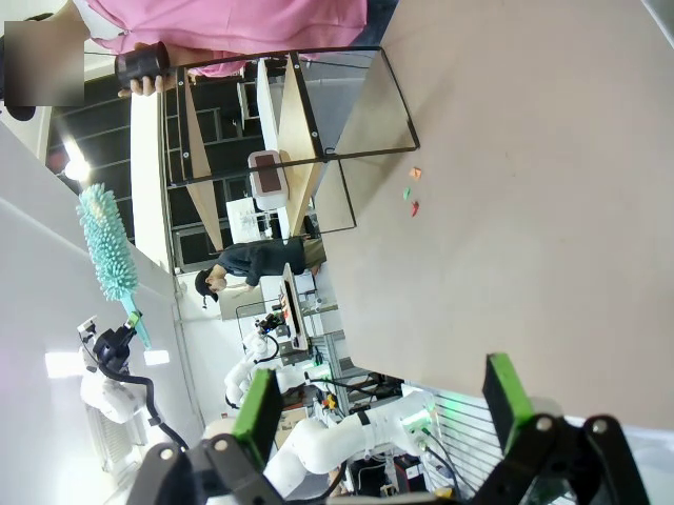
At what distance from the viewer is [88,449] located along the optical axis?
2026 millimetres

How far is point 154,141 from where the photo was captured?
4.978 meters

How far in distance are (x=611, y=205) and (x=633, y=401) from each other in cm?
17.1

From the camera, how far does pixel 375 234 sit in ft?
2.627

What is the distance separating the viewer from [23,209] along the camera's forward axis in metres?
1.841

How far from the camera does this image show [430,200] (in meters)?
0.543

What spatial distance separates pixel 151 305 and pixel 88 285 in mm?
1635

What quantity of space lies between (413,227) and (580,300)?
0.349 metres

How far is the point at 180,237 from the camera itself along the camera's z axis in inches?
208.32

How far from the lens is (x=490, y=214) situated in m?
0.413

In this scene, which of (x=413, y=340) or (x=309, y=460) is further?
(x=309, y=460)

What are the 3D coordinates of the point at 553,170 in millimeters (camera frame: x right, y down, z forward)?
(199, -82, 302)

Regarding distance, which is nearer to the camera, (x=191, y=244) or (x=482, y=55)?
(x=482, y=55)

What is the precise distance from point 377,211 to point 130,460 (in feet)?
10.532

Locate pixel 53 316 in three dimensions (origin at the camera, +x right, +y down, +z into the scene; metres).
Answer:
(-1.970, 0.386, 2.080)

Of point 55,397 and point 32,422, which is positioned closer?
point 32,422

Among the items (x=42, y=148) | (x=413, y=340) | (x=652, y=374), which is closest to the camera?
(x=652, y=374)

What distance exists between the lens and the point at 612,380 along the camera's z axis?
26.4 centimetres

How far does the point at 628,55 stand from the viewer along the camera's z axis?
0.187 meters

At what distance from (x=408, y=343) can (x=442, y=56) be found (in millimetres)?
529

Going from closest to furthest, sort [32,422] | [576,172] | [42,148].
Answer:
[576,172] < [32,422] < [42,148]

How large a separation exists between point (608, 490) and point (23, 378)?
2.497 meters

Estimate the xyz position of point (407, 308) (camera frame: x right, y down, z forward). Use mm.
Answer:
(133, 93, 713)
